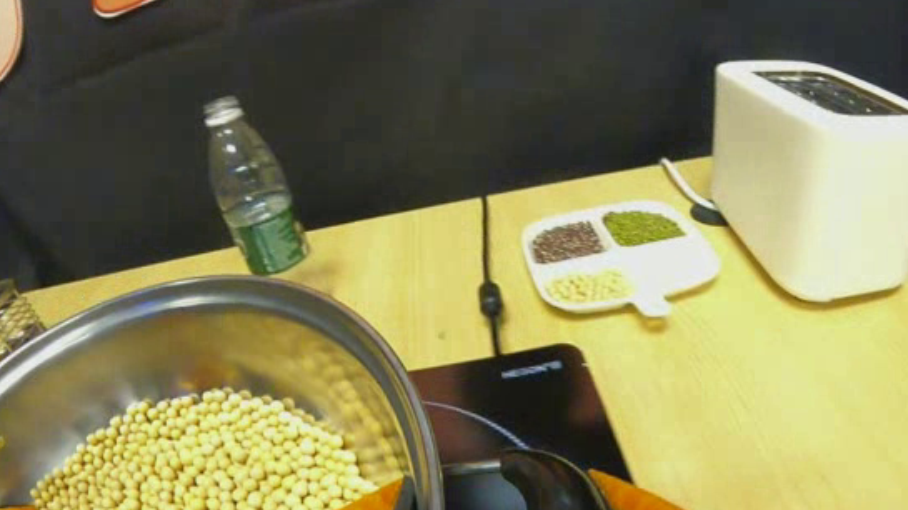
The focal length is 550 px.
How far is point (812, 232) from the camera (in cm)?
32.8
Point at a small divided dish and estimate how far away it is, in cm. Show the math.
Pixel: (595, 274)
Opposite edges: (525, 258), (717, 258)
Span in the image = 717 − 525 = 192 px
Actual span ≈ 16.1 cm
Distance = focal length × actual span / span in the image = 550 × 16.1 / 192 = 46.1 cm
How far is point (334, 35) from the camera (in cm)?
56.6
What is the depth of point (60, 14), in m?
0.484
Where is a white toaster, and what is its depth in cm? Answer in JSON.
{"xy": [825, 149], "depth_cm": 29.0}
